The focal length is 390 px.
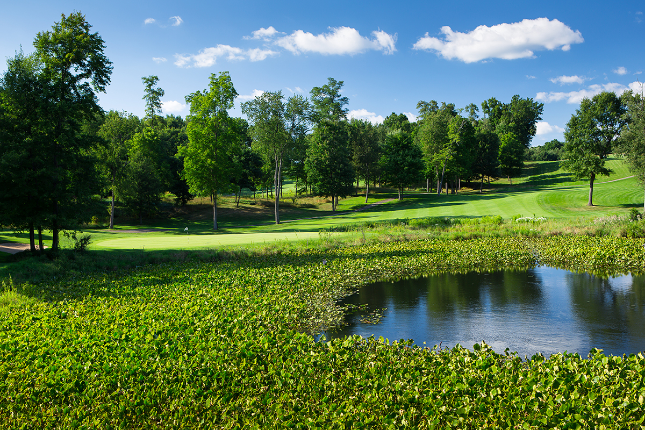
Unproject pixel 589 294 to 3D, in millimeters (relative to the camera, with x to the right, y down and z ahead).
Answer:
(9185, 2723, 13328)

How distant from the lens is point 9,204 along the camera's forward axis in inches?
717

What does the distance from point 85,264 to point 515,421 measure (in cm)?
1843

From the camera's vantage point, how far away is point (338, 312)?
11.8 metres

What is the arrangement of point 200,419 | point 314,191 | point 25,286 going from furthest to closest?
point 314,191 → point 25,286 → point 200,419

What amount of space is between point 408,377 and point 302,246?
1573cm

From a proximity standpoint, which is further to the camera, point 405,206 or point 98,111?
point 405,206

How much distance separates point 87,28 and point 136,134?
31.8 meters

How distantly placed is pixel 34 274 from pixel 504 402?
57.4 ft

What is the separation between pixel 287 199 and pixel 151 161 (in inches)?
857

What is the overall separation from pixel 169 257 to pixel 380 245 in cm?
1148

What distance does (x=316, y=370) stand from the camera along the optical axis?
6855 millimetres

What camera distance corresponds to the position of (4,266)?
52.5 feet

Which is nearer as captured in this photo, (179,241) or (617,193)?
(179,241)

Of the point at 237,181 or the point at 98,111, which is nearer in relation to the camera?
the point at 98,111

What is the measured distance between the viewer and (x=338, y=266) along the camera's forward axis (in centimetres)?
1723

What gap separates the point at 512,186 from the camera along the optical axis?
70.4 metres

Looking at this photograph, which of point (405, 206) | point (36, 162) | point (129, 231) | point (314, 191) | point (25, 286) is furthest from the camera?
point (314, 191)

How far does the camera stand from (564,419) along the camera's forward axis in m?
4.99

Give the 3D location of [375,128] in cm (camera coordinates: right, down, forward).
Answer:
(1011, -1631, 7338)

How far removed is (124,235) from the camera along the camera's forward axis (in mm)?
34562

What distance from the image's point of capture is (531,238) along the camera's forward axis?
77.0 ft

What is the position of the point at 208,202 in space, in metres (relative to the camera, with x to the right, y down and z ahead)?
(-16.85, -1.87, 57.53)
